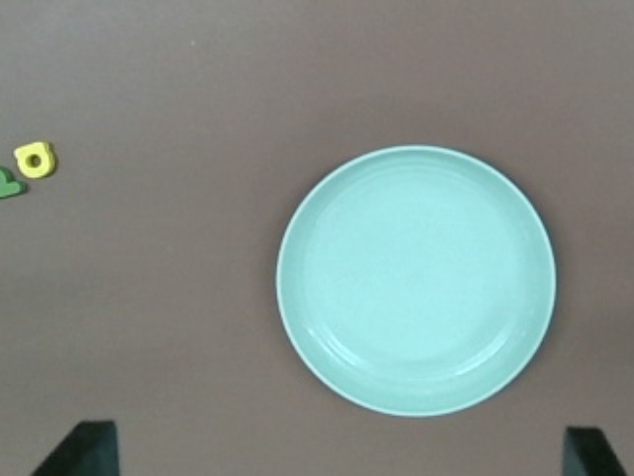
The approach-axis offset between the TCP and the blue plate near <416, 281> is 39 cm.
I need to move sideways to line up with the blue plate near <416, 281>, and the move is 3 cm to the right.
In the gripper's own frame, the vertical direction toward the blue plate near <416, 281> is down.
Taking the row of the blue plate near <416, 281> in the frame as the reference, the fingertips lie below it.
